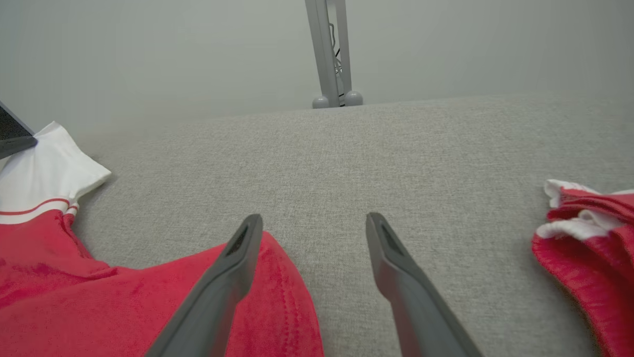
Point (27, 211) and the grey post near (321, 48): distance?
Approximately 50.7cm.
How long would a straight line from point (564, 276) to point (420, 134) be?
About 15.0cm, straight-line.
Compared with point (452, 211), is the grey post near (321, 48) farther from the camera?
yes
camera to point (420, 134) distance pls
Maybe 23.4cm.
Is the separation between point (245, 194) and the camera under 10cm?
no
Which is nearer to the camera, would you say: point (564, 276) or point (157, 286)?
Looks like point (564, 276).
